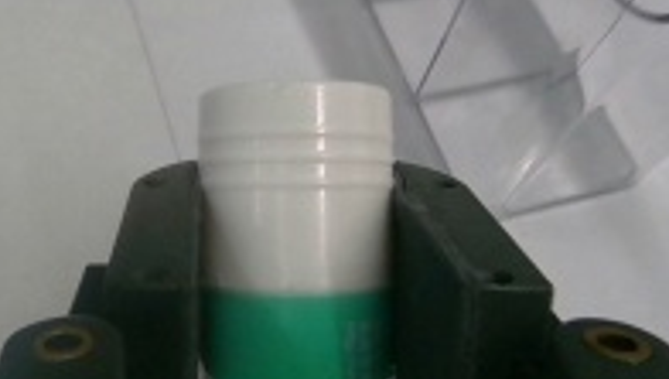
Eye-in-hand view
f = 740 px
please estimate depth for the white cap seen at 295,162 8.9 centimeters.
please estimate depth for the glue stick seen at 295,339 8.7 centimeters.
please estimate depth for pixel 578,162 20.8 centimeters.
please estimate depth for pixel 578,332 7.7 centimeters.
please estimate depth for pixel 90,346 6.8 centimeters.
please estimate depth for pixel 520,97 18.4 centimeters.
